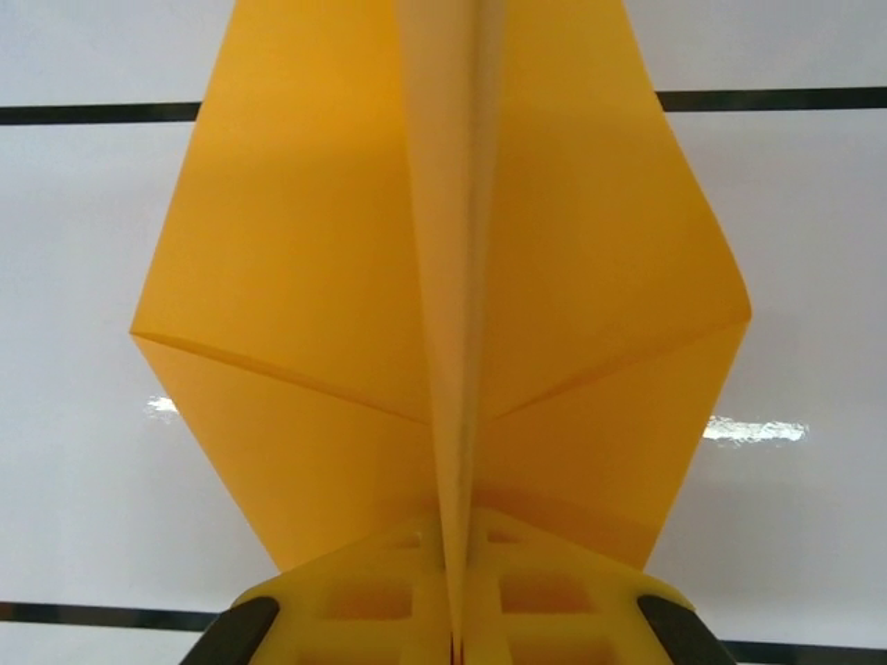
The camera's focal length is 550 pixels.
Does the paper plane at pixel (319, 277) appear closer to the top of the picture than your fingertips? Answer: Yes.
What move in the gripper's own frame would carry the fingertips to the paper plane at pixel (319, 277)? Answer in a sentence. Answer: Measured from the fingertips in the gripper frame, the paper plane at pixel (319, 277) lies 0.023 m to the left, 0.041 m up and 0.018 m forward.
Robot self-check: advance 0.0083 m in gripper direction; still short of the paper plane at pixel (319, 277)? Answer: yes
